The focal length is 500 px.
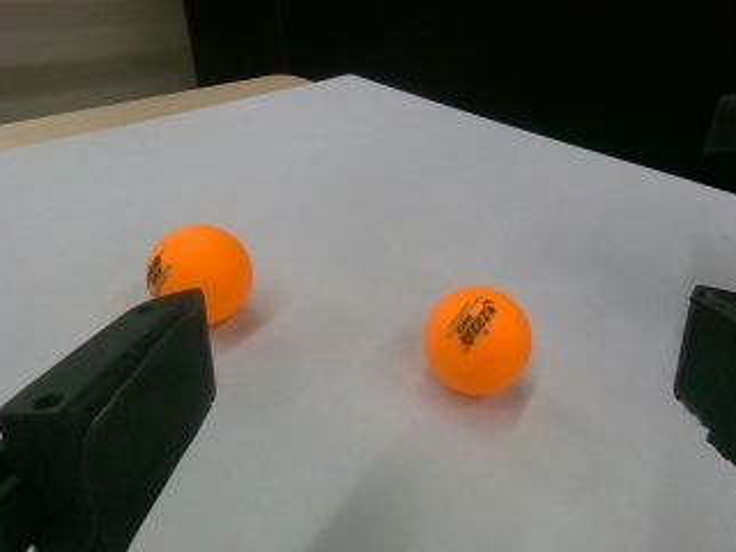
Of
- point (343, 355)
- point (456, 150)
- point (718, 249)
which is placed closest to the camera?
point (343, 355)

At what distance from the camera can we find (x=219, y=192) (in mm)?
301

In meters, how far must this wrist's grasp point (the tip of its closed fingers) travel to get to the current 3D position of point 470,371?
0.064

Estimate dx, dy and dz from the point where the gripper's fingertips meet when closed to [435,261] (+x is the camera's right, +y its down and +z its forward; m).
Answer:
(0.020, -0.014, 0.150)

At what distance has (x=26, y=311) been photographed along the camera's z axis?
0.205 m

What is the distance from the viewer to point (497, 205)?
32.2 cm

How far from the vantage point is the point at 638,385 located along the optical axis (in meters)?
0.202

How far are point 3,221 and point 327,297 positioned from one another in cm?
16.9

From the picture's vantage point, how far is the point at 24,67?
1.252 metres

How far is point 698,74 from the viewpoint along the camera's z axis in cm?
63.5

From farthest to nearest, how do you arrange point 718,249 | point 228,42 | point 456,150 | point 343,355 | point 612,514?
point 228,42
point 456,150
point 718,249
point 343,355
point 612,514

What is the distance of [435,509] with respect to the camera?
151 millimetres

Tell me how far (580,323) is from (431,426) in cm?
10.1

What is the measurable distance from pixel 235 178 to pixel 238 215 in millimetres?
47

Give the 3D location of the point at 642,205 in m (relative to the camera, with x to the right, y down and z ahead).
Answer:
(0.196, -0.050, 0.344)

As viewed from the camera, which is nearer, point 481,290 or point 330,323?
point 481,290

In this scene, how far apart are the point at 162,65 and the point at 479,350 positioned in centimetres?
161.4

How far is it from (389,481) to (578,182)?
0.950 ft

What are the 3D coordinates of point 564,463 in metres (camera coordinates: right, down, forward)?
(0.068, 0.065, 0.169)

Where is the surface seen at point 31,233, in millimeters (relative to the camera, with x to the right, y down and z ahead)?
(-164, -21, 249)

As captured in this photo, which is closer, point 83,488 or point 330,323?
point 83,488

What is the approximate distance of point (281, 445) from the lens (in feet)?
0.542

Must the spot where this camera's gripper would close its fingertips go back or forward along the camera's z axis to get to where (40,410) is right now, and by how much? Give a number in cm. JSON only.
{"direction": "back", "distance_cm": 6.0}

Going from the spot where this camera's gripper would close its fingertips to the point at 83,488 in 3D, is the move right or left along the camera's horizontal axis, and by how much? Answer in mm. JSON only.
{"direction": "left", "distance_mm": 46}

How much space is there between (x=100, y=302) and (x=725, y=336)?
0.219 meters

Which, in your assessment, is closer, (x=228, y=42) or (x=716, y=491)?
(x=716, y=491)

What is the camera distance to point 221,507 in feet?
0.482
